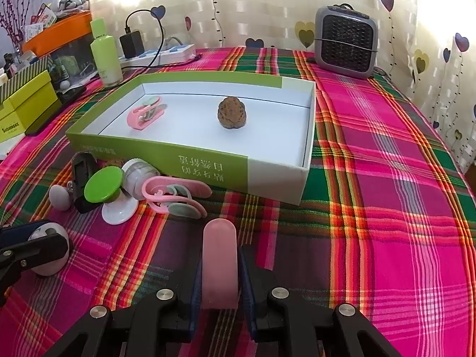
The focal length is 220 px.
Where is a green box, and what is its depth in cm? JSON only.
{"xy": [271, 175], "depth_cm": 13.5}
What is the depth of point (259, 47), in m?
0.449
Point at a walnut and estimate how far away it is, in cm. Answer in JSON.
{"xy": [231, 113], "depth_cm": 19.3}
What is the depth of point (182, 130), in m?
0.219
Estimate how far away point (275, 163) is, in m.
0.127
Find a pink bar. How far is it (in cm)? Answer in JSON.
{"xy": [220, 263], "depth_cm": 11.1}
